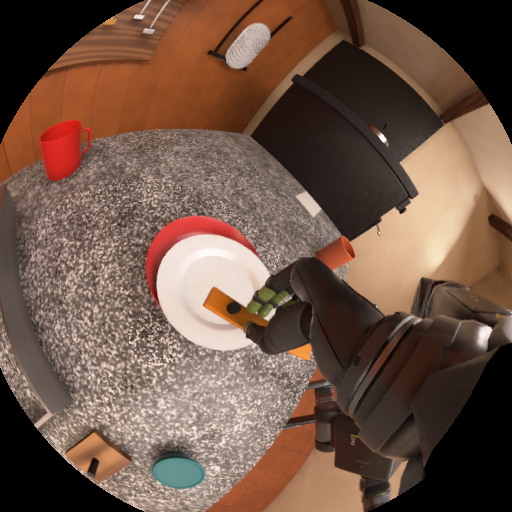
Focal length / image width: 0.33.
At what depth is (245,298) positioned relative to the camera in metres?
0.353

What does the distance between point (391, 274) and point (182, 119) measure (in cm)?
273.2

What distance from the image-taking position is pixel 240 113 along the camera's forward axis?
1.408 metres

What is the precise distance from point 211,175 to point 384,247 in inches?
73.25

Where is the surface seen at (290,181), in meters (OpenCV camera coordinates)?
(0.220, -0.474, 0.984)

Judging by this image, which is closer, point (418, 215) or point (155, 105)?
point (155, 105)

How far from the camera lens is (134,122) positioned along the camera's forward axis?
0.729 meters

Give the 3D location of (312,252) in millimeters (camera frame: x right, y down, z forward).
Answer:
(249, -15, 712)

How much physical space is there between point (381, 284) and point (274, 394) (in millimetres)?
2041

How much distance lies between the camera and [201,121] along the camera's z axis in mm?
1205

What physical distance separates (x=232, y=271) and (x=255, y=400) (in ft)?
1.049

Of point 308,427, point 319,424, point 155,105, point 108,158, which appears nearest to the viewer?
point 108,158

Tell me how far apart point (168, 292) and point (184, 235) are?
0.160 metres

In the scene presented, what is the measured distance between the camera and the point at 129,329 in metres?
0.236

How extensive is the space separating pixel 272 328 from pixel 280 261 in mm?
465

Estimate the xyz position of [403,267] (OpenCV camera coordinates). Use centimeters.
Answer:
(171.7, 13.4, 142.6)

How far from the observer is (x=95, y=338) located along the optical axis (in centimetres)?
18.3

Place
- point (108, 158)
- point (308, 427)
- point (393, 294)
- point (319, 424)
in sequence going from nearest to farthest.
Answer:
point (108, 158), point (319, 424), point (308, 427), point (393, 294)

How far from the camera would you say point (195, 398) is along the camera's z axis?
0.235 metres

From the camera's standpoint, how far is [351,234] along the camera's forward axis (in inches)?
42.15

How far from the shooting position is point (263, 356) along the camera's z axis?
0.366 m

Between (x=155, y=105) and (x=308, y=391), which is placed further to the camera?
(x=308, y=391)

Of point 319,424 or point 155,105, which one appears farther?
point 155,105
